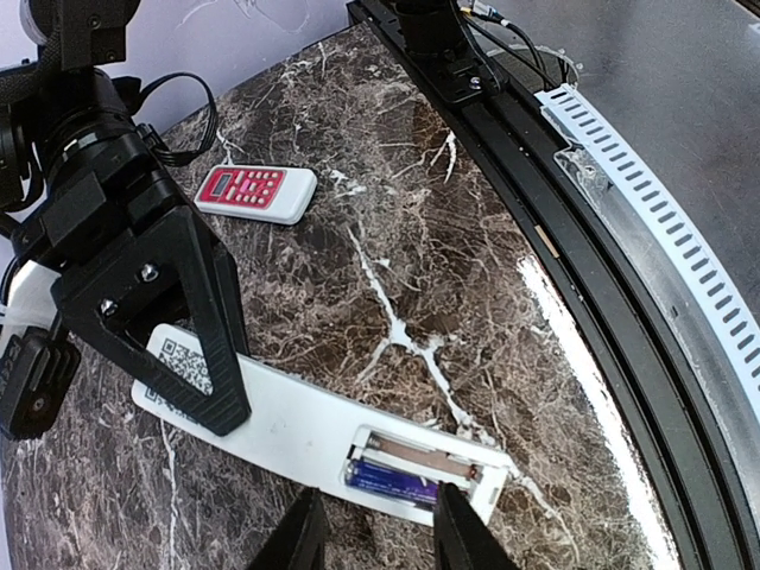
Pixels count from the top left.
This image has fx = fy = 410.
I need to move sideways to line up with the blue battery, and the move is 0.4 cm left.
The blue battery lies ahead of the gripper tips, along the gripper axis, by 3.4 cm.
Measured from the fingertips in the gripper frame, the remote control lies 9.0 cm left, 1.9 cm up and 29.1 cm forward.
